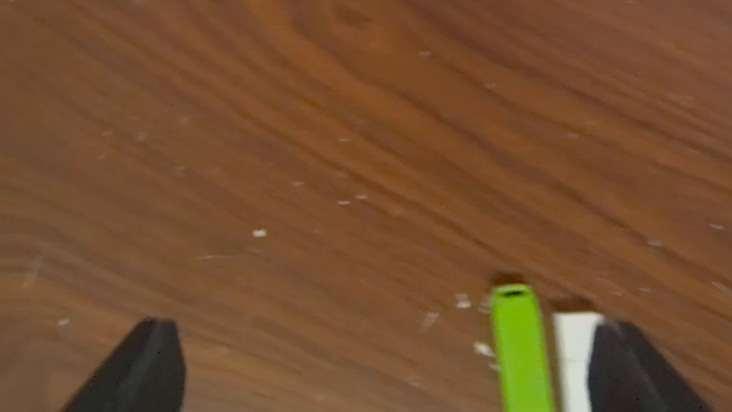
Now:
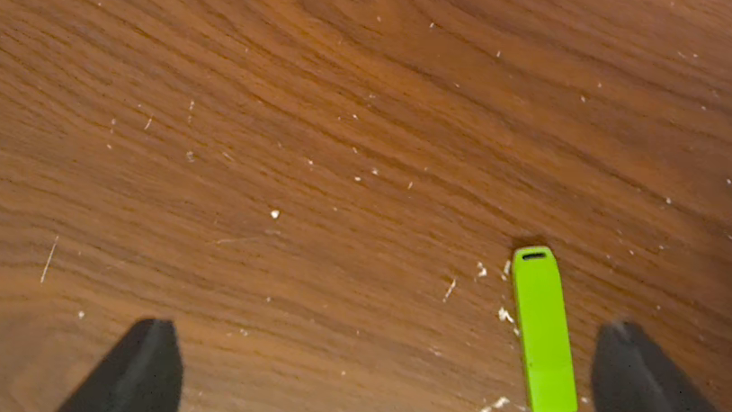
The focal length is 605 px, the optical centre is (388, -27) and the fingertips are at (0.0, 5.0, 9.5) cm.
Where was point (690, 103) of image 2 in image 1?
[680, 145]
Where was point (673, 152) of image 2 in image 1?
[660, 194]
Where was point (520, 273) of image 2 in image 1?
[499, 309]
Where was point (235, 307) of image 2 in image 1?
[215, 324]
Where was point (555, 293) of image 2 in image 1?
[534, 331]
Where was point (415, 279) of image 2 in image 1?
[394, 307]
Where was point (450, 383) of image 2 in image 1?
out of view
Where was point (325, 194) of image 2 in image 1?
[310, 216]
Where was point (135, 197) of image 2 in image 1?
[123, 208]
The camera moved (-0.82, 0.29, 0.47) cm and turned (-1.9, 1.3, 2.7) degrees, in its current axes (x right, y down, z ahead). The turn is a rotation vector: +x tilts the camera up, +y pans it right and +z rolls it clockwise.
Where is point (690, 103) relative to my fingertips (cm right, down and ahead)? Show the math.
Same point in image 1: (680, 145)
Lens distortion: small
Without the rotation = (680, 145) rotated by (1.9, -1.3, -2.7) degrees = (668, 109)
Parallax in x = 668 - 690 = -22 px
Pixels from centre = 668 - 388 = 280 px
Depth = (focal length · move right - pixels from centre · move ahead) / parallax = (605 · (-0.82) - 280 · 0.47) / (-22) = (-496.1 - 131.6) / (-22) = -627.7 / (-22) = 28.5 cm
Right of the camera ≈ 14.2 cm
Down from the camera ≈ 5.6 cm
Offset = (right, down, depth) - fingertips = (14.2, 5.6, 28.5) - (0.0, 5.0, 9.5) = (14.2, 0.6, 19.0) cm
Between the fingers? no
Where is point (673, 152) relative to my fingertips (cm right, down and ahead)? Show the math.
Same point in image 1: (660, 194)
Lens distortion: small
Without the rotation = (660, 194) rotated by (1.9, -1.3, -2.7) degrees = (650, 157)
Parallax in x = 650 - 673 = -23 px
Pixels from centre = 650 - 388 = 262 px
Depth = (focal length · move right - pixels from centre · move ahead) / parallax = (605 · (-0.82) - 262 · 0.47) / (-23) = (-496.1 - 123.14) / (-23) = -619.24 / (-23) = 26.9 cm
Right of the camera ≈ 12.6 cm
Down from the camera ≈ 7.4 cm
Offset = (right, down, depth) - fingertips = (12.6, 7.4, 26.9) - (0.0, 5.0, 9.5) = (12.6, 2.4, 17.4) cm
Between the fingers? no
